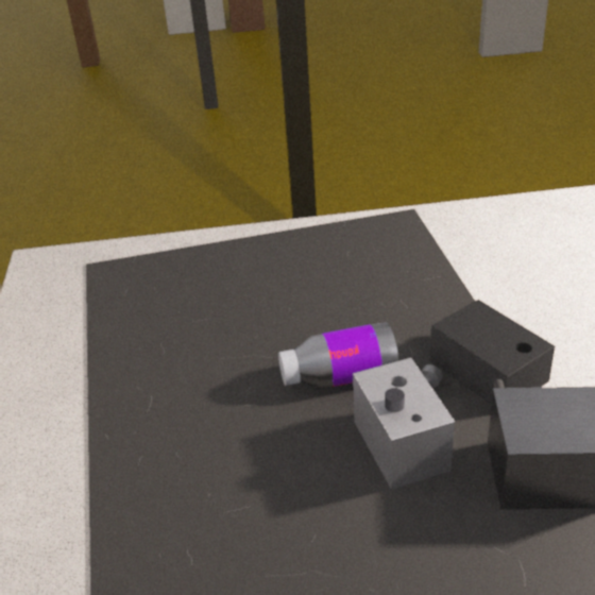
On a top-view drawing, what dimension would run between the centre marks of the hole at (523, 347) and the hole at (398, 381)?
12.3 centimeters
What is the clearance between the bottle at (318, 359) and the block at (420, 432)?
2.8 centimeters
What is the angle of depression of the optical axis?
37 deg
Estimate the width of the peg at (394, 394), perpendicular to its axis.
1.6 centimeters
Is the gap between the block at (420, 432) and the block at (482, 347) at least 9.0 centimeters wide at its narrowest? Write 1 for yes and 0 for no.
0
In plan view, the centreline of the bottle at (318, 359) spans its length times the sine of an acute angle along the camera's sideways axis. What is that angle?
80 deg
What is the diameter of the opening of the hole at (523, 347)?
1.4 centimeters
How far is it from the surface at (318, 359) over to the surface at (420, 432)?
12.9 centimeters
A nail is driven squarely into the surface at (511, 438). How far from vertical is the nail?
1 deg
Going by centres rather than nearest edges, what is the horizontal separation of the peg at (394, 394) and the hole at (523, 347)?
14.1 centimeters
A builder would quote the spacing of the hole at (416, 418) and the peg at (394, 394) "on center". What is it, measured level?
2.1 centimeters
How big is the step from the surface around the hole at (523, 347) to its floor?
0.8 centimeters
